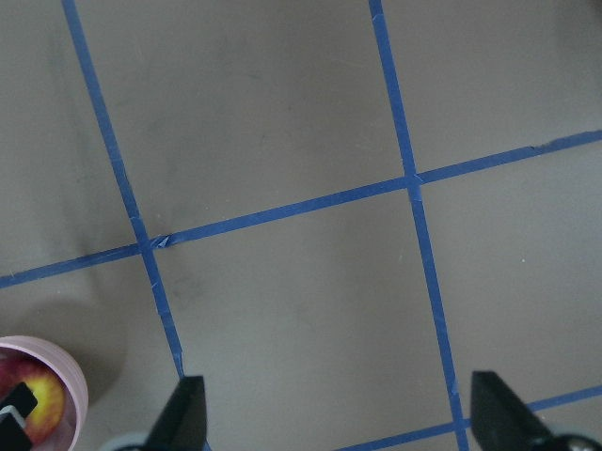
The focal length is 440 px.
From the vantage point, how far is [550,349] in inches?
15.60

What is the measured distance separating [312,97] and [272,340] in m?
0.212

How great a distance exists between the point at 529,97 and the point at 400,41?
116 millimetres

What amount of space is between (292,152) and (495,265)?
0.662 ft

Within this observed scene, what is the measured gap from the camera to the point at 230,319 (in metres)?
0.384

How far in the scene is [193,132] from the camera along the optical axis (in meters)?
0.356

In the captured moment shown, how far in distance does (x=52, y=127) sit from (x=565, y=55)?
420 mm

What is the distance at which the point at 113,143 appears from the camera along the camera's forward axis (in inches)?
14.02

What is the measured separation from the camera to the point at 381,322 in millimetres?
387

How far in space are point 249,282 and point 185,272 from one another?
56 mm

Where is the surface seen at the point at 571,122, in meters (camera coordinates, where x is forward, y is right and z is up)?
(0.361, 0.223, 0.087)

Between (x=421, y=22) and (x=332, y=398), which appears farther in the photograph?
(x=332, y=398)

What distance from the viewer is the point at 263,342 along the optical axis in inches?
15.27

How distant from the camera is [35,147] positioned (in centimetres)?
35.5

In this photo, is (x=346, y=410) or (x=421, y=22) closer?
(x=421, y=22)

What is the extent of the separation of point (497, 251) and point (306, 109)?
20.4 cm

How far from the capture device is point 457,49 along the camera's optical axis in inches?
13.77

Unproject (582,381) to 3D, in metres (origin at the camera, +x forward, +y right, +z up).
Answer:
(0.402, 0.260, -0.143)

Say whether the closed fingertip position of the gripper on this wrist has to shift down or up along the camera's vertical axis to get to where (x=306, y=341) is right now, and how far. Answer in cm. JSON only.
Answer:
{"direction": "down", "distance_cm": 4.4}

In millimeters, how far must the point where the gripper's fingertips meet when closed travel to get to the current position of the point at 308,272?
218

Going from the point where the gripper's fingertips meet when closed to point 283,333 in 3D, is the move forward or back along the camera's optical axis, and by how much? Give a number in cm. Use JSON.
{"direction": "forward", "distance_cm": 22.6}

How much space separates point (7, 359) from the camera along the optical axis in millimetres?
346

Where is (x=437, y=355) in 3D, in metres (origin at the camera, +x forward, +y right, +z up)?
(0.394, 0.122, -0.116)

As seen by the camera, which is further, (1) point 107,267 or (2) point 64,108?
(1) point 107,267

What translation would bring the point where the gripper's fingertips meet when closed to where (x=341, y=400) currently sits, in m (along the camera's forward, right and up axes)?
(0.239, 0.024, -0.101)
